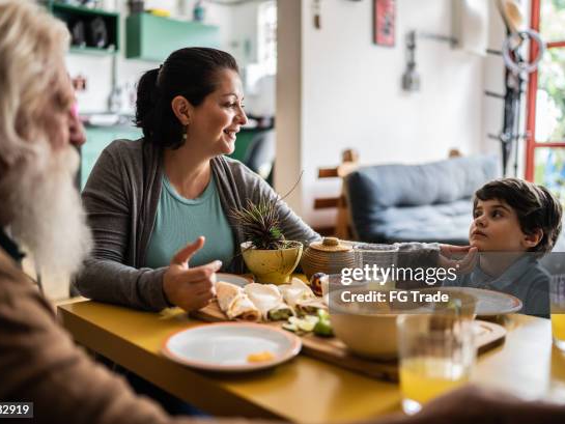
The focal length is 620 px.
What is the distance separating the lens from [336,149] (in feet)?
12.3

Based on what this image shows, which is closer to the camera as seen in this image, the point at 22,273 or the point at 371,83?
the point at 22,273

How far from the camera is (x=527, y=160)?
4867 millimetres

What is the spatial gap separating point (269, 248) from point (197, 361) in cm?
54

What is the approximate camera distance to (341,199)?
344 cm

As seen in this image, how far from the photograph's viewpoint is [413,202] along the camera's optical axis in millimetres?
3420

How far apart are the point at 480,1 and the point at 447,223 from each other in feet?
6.68

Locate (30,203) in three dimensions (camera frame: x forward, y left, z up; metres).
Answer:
(0.86, 0.35, 0.01)

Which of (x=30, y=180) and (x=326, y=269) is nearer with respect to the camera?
(x=30, y=180)

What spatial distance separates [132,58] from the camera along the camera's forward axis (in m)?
6.31

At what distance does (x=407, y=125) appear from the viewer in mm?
4250

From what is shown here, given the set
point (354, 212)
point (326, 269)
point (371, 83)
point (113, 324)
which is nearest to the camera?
point (113, 324)

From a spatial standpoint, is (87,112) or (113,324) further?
(87,112)

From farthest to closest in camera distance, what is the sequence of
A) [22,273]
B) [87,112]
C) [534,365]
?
[87,112], [534,365], [22,273]

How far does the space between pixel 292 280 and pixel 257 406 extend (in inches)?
21.8

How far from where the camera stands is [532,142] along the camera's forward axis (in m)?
4.87

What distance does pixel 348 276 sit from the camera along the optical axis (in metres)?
1.16

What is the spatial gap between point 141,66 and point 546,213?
5610 mm

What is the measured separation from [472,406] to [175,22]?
6.17 metres

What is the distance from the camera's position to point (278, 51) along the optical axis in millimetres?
3662

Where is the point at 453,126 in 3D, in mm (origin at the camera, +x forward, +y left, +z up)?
(4629, -1275, 634)

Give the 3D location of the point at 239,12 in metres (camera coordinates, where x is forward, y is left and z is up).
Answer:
(7.09, 0.49, 2.29)

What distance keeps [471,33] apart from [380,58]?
90 centimetres
